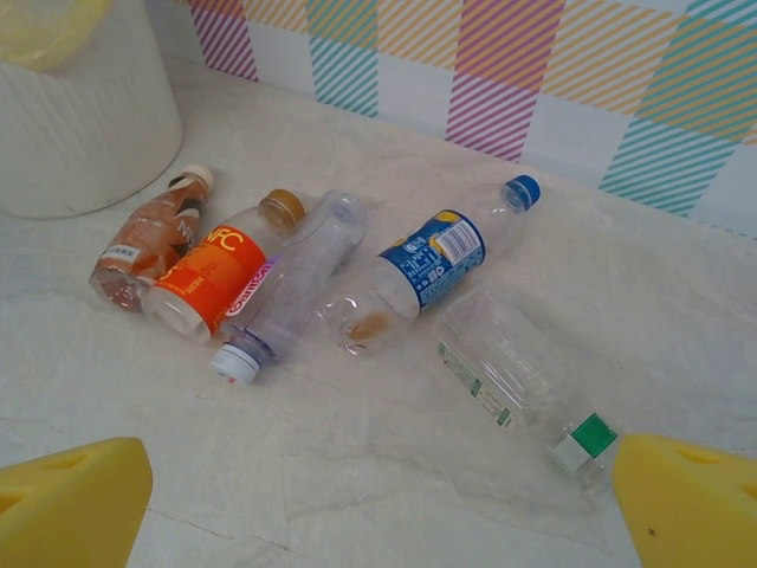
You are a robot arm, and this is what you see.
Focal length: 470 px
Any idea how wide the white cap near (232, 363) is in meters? I'd estimate 0.022 metres.
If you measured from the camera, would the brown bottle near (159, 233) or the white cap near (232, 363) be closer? The white cap is closer.
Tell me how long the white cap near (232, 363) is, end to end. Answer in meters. Best guess, 0.032 metres.
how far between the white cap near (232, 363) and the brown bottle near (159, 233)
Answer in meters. Approximately 0.135 metres.
